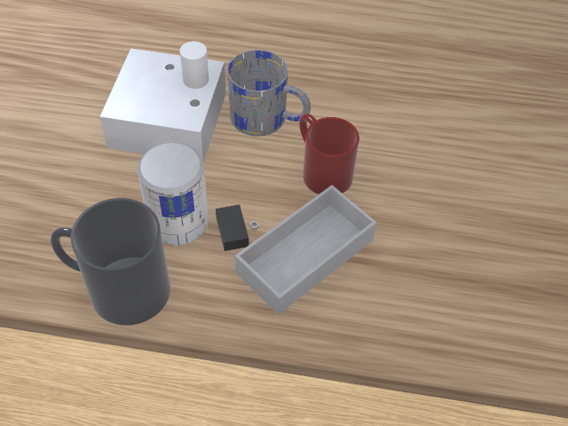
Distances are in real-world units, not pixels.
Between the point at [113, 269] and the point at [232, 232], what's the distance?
18.7 cm.

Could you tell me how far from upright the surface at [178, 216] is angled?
0 degrees.

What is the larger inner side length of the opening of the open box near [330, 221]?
14.8 cm.

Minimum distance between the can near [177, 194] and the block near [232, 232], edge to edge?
1.0 cm.

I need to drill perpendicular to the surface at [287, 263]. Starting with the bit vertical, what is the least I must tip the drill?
0 degrees.

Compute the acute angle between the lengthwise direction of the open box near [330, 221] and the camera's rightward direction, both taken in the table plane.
43 degrees.

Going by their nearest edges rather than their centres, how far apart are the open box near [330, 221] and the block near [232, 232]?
1.8 cm.

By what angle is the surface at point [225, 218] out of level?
0 degrees.

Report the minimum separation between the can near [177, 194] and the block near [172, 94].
6.3 cm.

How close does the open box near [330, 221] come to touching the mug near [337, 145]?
1.1 cm.

